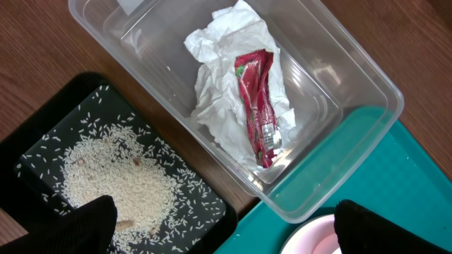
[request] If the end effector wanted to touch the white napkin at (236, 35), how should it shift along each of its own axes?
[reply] 1.2 cm to the right; 5.0 cm up; 24.0 cm forward
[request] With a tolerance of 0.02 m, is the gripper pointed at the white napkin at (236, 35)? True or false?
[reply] false
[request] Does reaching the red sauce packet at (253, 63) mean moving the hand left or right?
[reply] right
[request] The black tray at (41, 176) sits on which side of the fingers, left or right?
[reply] left
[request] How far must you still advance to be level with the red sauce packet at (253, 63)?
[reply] 20.8 cm
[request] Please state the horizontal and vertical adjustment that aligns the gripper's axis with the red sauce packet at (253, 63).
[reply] 3.1 cm to the right; 2.1 cm up
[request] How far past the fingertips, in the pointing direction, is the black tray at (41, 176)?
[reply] 16.8 cm
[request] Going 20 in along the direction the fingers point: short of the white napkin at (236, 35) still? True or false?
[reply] false
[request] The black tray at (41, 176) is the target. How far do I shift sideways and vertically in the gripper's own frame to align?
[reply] 24.3 cm to the left; 11.5 cm down
